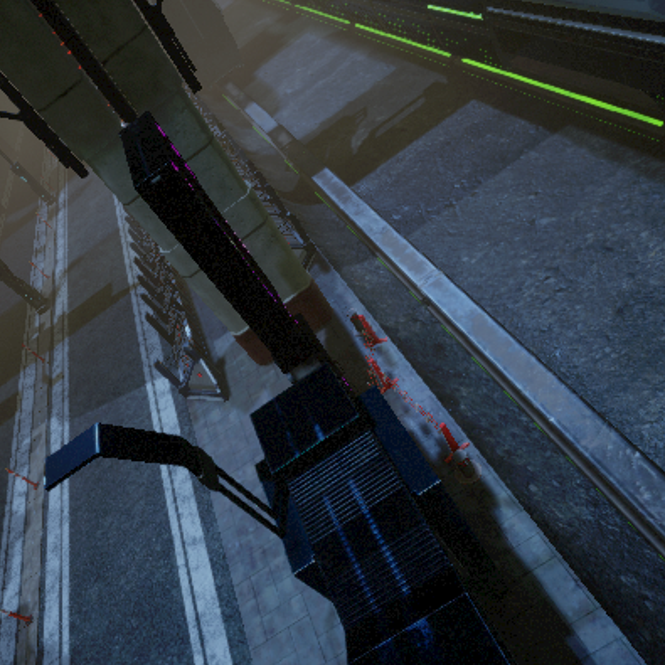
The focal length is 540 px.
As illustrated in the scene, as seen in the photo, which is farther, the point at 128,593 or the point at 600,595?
the point at 128,593

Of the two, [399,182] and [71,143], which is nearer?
[71,143]

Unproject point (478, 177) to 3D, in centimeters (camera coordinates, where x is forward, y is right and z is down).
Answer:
(1609, 410, -420)

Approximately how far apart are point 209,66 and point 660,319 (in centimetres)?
2703

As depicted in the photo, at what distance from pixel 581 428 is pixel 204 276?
301 inches

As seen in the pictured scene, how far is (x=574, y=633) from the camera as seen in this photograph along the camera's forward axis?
21.3 feet

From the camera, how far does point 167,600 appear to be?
381 inches

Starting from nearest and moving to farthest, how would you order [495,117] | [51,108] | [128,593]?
[51,108]
[128,593]
[495,117]

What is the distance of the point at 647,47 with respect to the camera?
1146 cm

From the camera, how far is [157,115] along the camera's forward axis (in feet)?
31.5

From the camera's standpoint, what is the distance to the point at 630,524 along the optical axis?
8065 mm

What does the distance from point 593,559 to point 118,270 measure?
61.9 feet

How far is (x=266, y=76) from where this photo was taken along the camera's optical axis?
31105 mm

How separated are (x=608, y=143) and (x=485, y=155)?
3.31m

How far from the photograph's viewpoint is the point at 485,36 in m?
16.6

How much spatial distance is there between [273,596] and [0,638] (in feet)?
23.3

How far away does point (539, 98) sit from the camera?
56.7 ft

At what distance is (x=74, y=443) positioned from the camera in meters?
4.22

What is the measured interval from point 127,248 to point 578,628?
20454mm

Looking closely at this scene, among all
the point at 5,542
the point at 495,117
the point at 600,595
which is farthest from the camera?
the point at 495,117

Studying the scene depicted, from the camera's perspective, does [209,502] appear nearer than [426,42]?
Yes

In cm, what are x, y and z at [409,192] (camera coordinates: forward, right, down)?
(1722, 233, -407)

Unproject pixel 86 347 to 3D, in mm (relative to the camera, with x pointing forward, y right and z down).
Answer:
(18107, -8283, 615)
